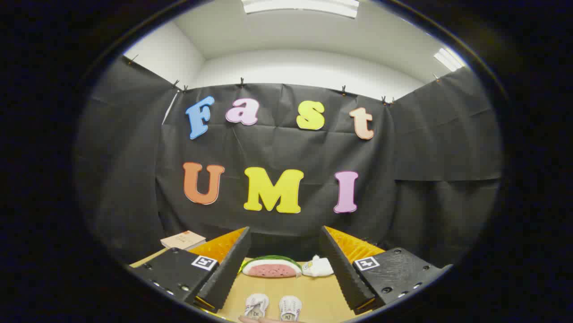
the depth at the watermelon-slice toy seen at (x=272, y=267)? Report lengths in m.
It's about 0.497 metres away.
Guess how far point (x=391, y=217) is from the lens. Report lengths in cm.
Close to 82.1 centimetres.
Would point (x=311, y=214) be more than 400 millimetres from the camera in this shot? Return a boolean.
True
